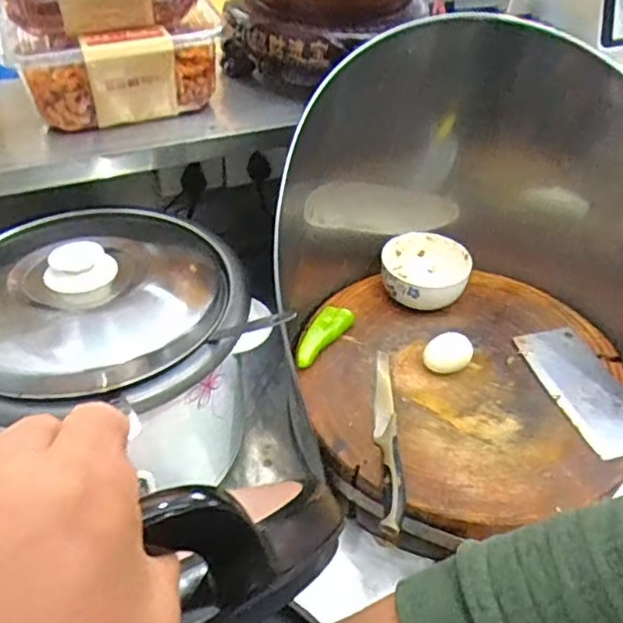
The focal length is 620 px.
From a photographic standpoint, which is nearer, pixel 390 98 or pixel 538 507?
pixel 538 507

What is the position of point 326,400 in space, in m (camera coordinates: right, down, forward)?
(0.016, 0.093, 0.649)

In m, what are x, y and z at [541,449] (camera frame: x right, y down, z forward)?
(0.226, 0.136, 0.613)

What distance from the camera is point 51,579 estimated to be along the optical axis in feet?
0.494

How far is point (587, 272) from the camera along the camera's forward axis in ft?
2.630

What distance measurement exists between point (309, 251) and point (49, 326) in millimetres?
355

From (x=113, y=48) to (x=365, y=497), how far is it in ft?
1.571

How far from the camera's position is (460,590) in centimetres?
33.7

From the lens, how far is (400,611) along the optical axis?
0.357m

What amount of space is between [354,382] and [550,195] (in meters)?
0.474

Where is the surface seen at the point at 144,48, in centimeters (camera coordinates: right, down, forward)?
(-15.3, -24.0, 56.8)

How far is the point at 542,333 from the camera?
2.379 feet

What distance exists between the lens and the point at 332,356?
69.5cm

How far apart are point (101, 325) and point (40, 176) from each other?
0.539 ft

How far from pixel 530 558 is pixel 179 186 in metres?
0.662

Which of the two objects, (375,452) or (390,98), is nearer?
(375,452)

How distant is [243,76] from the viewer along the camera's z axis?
2.351ft

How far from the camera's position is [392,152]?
0.845 meters

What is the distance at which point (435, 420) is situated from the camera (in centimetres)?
64.2

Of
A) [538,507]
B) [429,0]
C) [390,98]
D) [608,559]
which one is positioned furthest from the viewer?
[390,98]

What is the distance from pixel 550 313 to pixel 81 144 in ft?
1.840

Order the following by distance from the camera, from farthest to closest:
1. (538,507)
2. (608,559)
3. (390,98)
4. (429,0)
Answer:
1. (390,98)
2. (429,0)
3. (538,507)
4. (608,559)

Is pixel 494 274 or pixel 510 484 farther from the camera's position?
pixel 494 274
